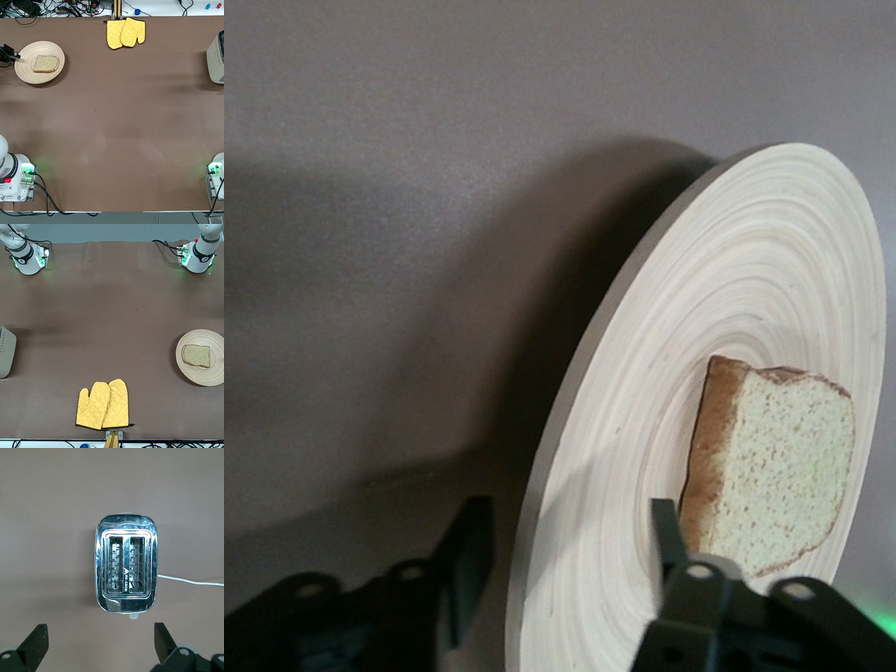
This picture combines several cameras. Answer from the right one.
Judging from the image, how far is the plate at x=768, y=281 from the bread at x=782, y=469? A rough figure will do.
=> 10cm
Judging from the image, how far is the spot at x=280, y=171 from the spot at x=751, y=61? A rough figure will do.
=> 23cm
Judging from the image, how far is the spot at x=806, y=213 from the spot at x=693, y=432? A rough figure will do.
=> 12cm
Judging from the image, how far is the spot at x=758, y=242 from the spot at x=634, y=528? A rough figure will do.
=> 14cm
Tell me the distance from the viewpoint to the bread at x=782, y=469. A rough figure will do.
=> 28cm
